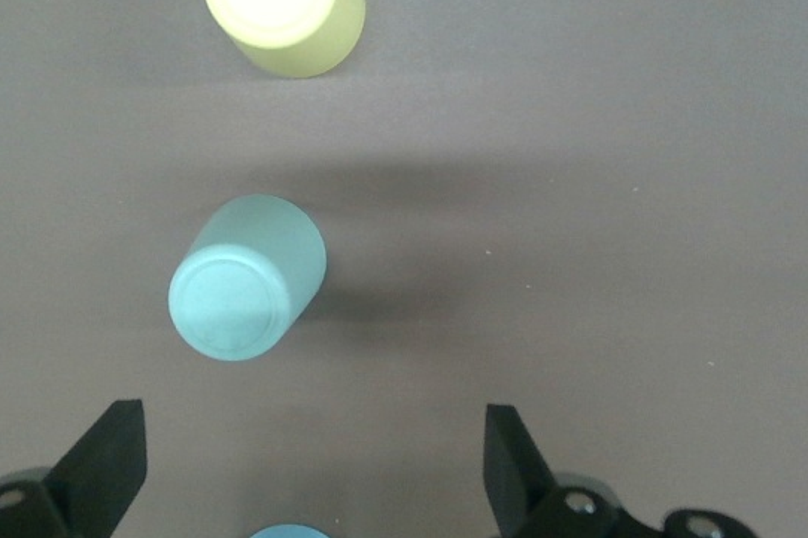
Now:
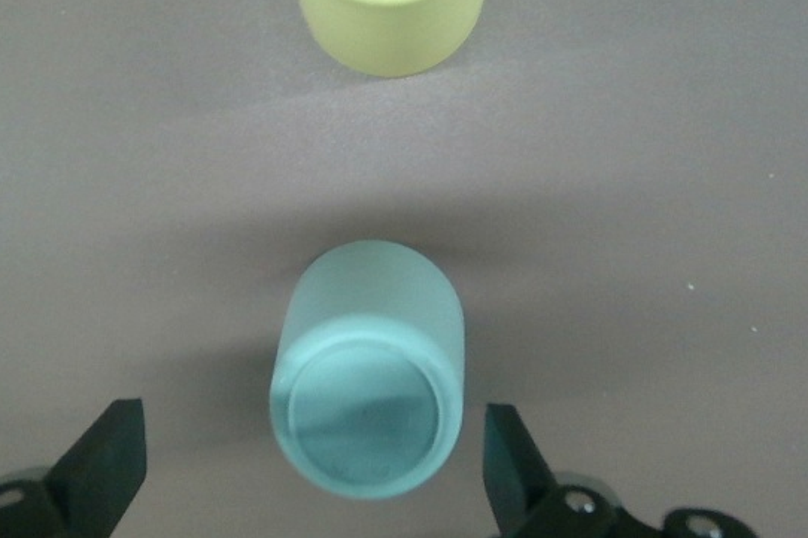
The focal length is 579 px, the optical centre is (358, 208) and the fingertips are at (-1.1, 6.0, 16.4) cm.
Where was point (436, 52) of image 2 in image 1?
[320, 67]
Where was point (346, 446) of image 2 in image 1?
[214, 325]
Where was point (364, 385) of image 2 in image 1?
[230, 288]
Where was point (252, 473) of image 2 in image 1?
[166, 343]
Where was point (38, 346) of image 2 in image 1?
[14, 246]
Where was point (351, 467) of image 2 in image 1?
[216, 338]
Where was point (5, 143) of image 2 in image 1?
out of view
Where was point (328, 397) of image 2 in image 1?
[206, 293]
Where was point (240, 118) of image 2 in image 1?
[177, 94]
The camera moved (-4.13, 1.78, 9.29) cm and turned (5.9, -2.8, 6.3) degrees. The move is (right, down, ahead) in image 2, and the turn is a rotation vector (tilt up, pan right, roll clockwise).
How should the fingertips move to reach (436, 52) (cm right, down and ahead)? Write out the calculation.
Same point in image 1: (320, 67)
Lens distortion: small
Without the rotation = (320, 67) rotated by (-5.9, 2.8, -6.3) degrees = (337, 132)
Parallax in x = 337 - 436 = -99 px
Pixels from centre = 337 - 358 = -21 px
Depth = (focal length * move right - pixels from centre * move ahead) / parallax = (579 * (-4.13) - (-21) * 9.29) / (-99) = (-2391.27 - (-195.09)) / (-99) = -2196.18 / (-99) = 22.2 cm
Right of the camera = (x - centre x) * depth / focal length = (436 - 358) * 22.2 / 579 = 3.0 cm
Down from the camera = (y - centre y) * depth / focal length = (52 - 208) * 22.2 / 579 = -6.0 cm
Offset = (right, down, depth) - fingertips = (3.0, -6.0, 22.2) - (-1.1, 6.0, 16.4) = (4.1, -12.0, 5.8) cm
Between the fingers? no
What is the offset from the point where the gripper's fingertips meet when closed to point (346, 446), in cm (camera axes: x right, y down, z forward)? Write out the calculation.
Same point in image 1: (214, 325)
Lens distortion: small
Without the rotation = (214, 325) rotated by (-5.9, 2.8, -6.3) degrees = (257, 401)
Parallax in x = 257 - 346 = -89 px
Pixels from centre = 257 - 358 = -101 px
Depth = (focal length * move right - pixels from centre * move ahead) / parallax = (579 * (-4.13) - (-101) * 9.29) / (-89) = (-2391.27 - (-938.29)) / (-89) = -1452.98 / (-89) = 16.3 cm
Right of the camera = (x - centre x) * depth / focal length = (346 - 358) * 16.3 / 579 = -0.3 cm
Down from the camera = (y - centre y) * depth / focal length = (446 - 208) * 16.3 / 579 = 6.7 cm
Offset = (right, down, depth) - fingertips = (-0.3, 6.7, 16.3) - (-1.1, 6.0, 16.4) = (0.8, 0.7, -0.1) cm
Between the fingers? yes
